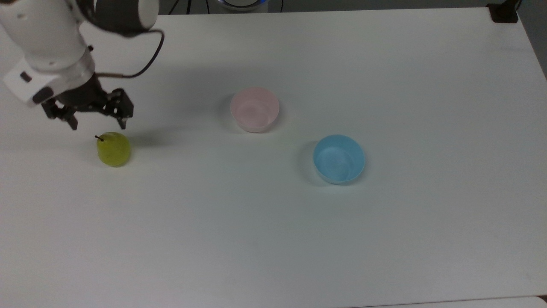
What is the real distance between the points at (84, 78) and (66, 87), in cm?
3.0
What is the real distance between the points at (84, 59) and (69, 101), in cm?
9.1
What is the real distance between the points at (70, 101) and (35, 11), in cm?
18.7
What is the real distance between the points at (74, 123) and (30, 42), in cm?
27.3
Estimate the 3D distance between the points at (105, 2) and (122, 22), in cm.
3.2
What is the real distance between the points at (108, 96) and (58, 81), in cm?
11.7
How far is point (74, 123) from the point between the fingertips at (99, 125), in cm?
4.4
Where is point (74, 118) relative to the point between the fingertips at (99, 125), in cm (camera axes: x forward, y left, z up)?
-1.4, 4.2, 1.2
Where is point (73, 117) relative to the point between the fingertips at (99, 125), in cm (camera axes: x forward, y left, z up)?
-2.0, 4.2, 1.3
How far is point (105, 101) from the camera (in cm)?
67.8
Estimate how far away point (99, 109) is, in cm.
68.4
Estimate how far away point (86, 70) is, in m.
0.59
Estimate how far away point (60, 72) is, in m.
0.56
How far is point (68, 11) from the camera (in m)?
0.52
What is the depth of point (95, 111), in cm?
68.8
